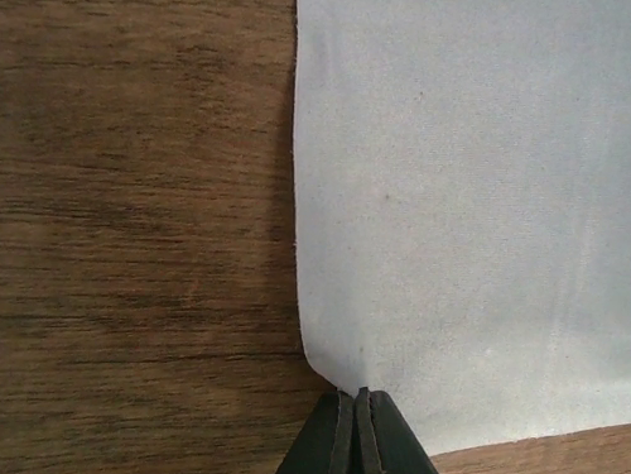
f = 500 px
How far does the camera sit from the point at column 524, row 68? I need it in cm. Answer: about 9.3 centimetres
How far does the camera sit from the point at column 141, row 397? I need it in cm. Answer: about 8.9 centimetres
How far does the camera sit from the point at column 139, row 369? I need it in cm. Answer: about 8.8 centimetres
